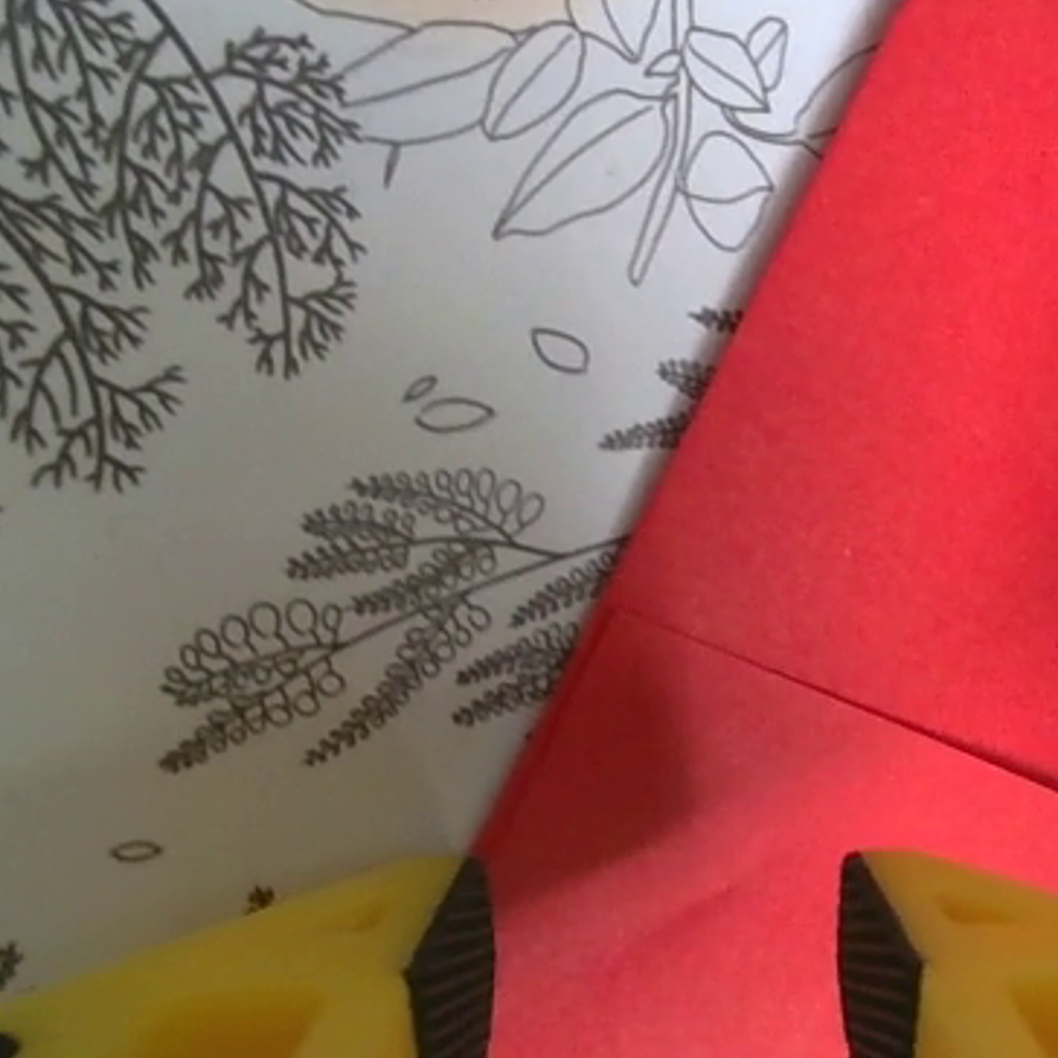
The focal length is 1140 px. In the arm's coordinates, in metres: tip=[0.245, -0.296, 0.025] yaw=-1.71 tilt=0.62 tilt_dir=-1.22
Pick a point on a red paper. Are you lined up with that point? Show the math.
Red paper: pixel (986, 507)
Going straight down, the gripper lands at: (608, 854)
Offset right in the image ≈ 0.046 m
Offset up in the image ≈ 0.027 m
Image right, in the arm's axes = (cos(yaw), sin(yaw)) = (cos(-1.71), sin(-1.71)) = (-0.139, -0.990)
Image up, in the arm's axes = (-sin(yaw), cos(yaw)) = (0.990, -0.139)
Move = offset right × image right + offset up × image up = 0.046 × (-0.139, -0.990) + 0.027 × (0.990, -0.139) = (0.020, -0.049) m
New position = tip + move = (0.245, -0.296) + (0.020, -0.049) = (0.265, -0.345) m
Distance to move = √(0.020² + (-0.049)²) = 0.053 m
Lined up (within 0.02 m)? 0.053 ≥ 0.02, so no
